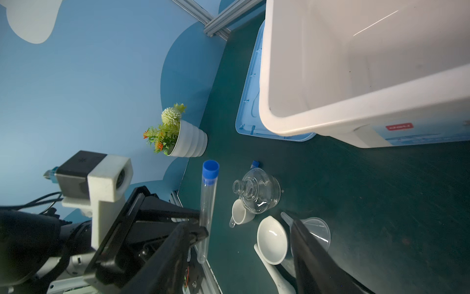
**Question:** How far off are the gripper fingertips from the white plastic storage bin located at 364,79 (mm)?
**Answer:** The gap between the jaw tips and the white plastic storage bin located at 364,79 is about 279 millimetres.

